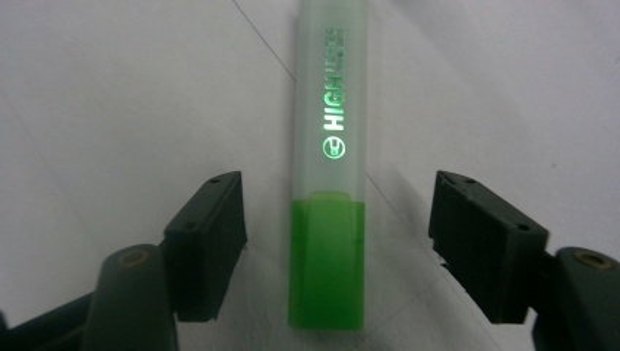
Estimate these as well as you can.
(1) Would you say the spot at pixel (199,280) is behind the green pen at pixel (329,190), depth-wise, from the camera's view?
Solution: no
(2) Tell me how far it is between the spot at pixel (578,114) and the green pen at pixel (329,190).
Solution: 0.105 m
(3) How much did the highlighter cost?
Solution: I can't tell its price from the photo.
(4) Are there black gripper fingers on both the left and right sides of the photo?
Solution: Yes, on both sides.
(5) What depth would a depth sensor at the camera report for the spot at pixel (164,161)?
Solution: 0.115 m
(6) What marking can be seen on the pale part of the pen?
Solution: It has shiny green lettering that includes the word "HIGH", with a small round logo next to it.
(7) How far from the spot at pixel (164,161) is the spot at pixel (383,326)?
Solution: 0.097 m
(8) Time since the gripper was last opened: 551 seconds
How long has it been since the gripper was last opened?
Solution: 551 seconds
